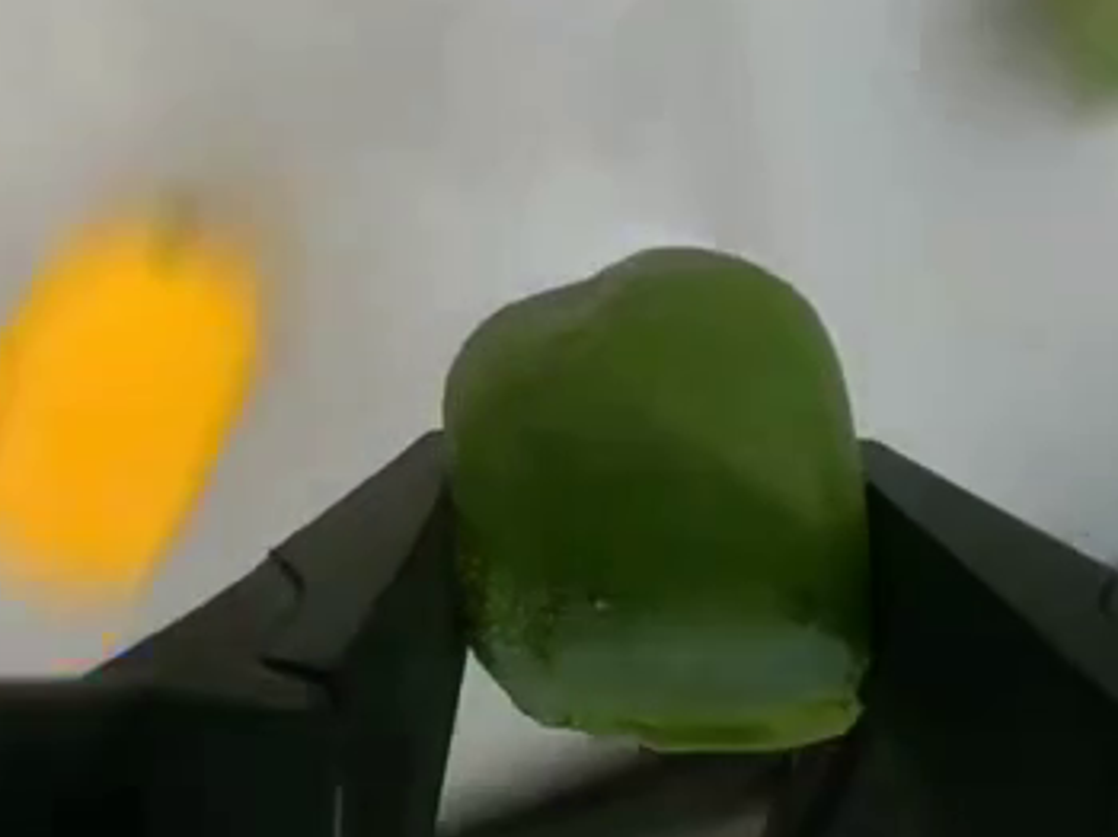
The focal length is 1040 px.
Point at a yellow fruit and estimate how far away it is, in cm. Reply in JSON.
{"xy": [103, 400], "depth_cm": 16.8}
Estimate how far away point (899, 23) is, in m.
0.209
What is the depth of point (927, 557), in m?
0.084
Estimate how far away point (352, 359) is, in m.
0.217
